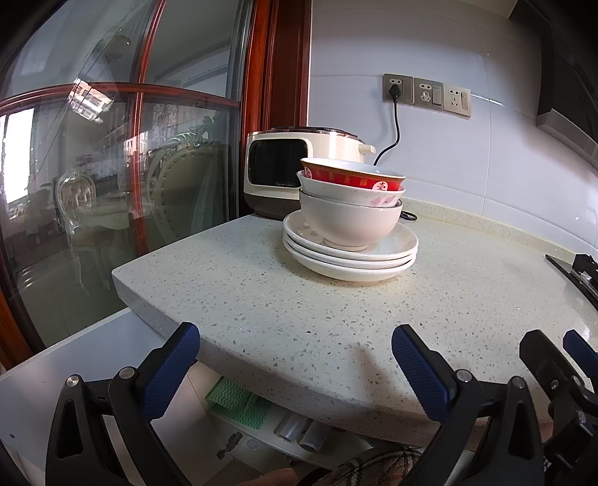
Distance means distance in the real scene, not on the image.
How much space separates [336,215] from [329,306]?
0.07 m

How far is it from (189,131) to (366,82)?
464 millimetres

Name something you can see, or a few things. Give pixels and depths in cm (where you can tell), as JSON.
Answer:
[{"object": "plain white bowl", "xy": [348, 221], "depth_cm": 18.1}, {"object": "speckled stone countertop", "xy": [430, 299], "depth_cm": 17.9}, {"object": "cream rice cooker", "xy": [292, 177]}, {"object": "red-banded bowl", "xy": [351, 178], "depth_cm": 16.2}]

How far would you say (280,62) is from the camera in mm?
472

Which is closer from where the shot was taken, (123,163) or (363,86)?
(123,163)

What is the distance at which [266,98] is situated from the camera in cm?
51.7

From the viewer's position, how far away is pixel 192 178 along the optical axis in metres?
0.45

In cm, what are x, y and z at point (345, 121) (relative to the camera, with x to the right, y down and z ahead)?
(13.5, -36.7, 53.4)

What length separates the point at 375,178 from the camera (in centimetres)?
15.8

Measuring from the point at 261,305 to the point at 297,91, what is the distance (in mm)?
597

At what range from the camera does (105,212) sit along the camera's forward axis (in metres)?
0.26

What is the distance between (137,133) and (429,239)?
1.720ft

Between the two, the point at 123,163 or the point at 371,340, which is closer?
the point at 371,340

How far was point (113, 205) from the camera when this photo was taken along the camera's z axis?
10.74 inches

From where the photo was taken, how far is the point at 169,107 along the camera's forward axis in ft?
1.01

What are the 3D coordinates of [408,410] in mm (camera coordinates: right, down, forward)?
(56, 76, 84)

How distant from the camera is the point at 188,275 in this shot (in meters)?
0.20

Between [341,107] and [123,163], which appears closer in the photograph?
[123,163]
